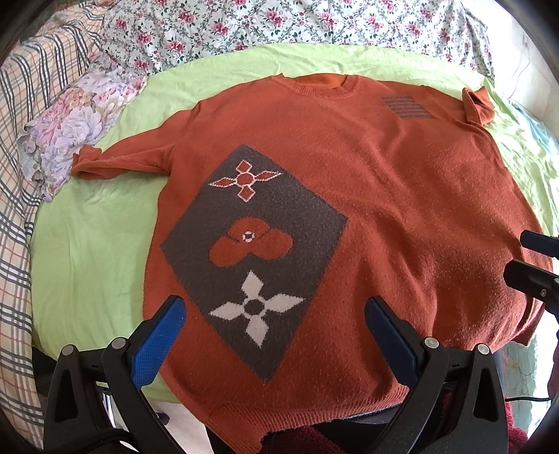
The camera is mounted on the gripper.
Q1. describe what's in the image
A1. A rust-orange sweater with a dark diamond and flower pattern is spread on a light green sheet, with floral and checked fabric around it and black and blue gripper parts at the edges.

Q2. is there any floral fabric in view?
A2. Yes, there's floral fabric along the top and on the left.

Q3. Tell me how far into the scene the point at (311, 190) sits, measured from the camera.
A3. 8.3 inches

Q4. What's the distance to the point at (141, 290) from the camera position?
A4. 7.0 inches

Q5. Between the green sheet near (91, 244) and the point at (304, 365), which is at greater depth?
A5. the green sheet near (91, 244)

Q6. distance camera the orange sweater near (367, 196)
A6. 8.1 inches

